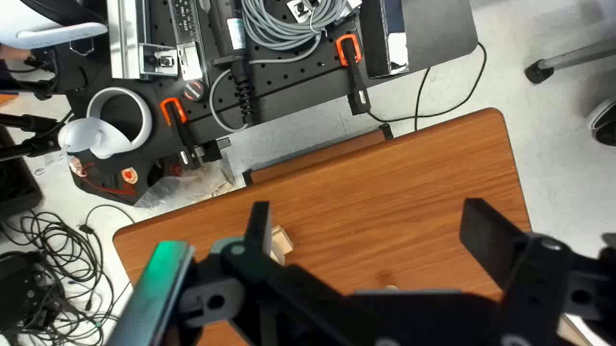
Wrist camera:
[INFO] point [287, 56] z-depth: 19.3 inches
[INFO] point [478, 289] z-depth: 21.0 inches
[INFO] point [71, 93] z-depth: 20.9 inches
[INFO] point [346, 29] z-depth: 18.8 inches
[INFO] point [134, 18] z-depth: 18.6 inches
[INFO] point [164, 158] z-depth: 45.5 inches
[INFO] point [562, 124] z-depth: 47.0 inches
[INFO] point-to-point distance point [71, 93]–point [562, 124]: 54.5 inches
